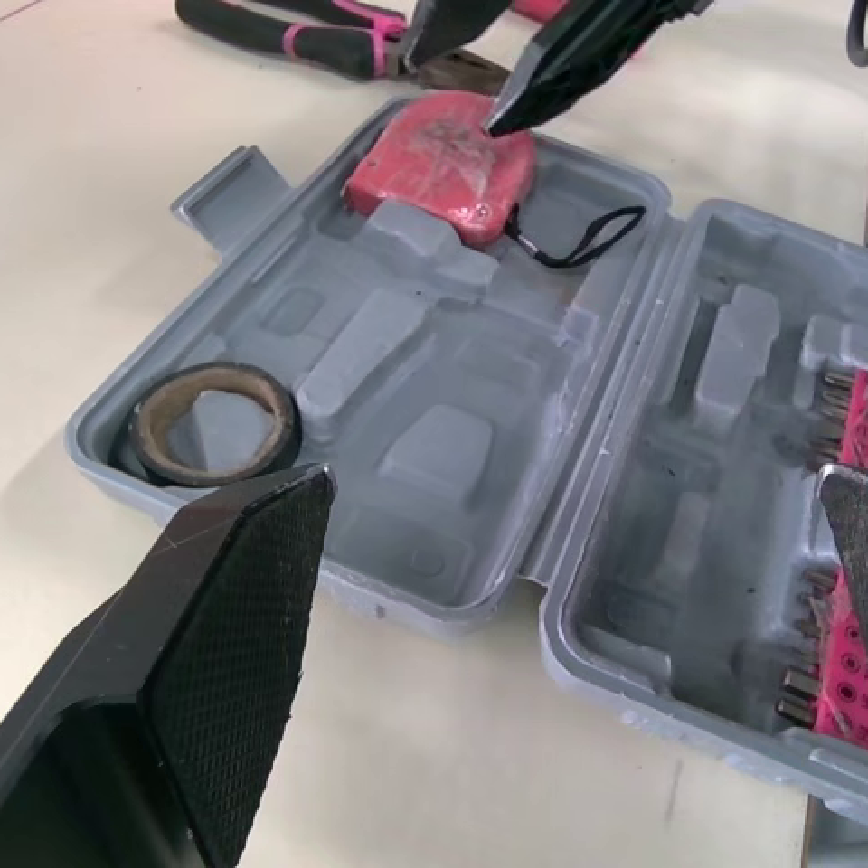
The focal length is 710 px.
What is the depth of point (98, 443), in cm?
18.1
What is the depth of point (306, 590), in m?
0.090
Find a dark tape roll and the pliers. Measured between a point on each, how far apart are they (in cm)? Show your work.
Dark tape roll: at (172, 396), depth ~ 19.7 cm
Pliers: at (357, 37), depth ~ 31.9 cm
Gap across the image ~ 17.0 cm
Depth gap = 31.9 - 19.7 = 12.2 cm
Total distance = sqrt(gap across the image**2 + depth gap**2) = sqrt(17.0**2 + 12.2**2) = 20.9 cm
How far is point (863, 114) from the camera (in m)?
0.376
